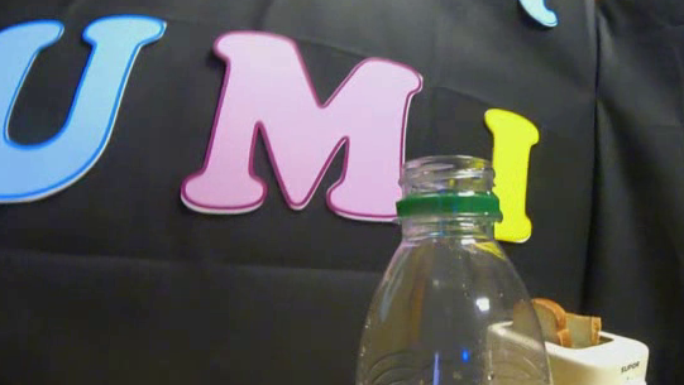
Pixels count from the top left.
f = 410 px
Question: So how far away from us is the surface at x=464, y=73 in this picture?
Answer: Its depth is about 73.5 centimetres.

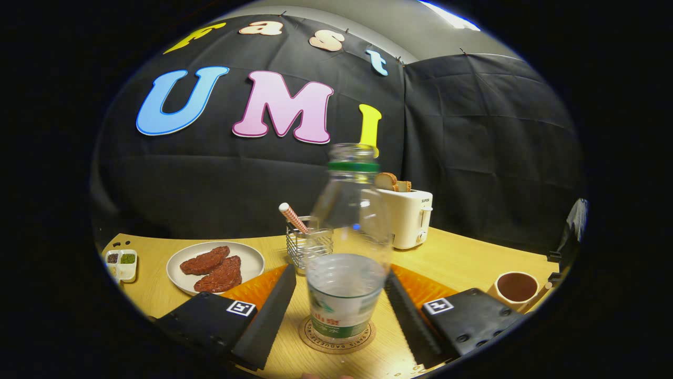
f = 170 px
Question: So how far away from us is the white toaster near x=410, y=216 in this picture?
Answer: Its depth is about 38.0 centimetres.

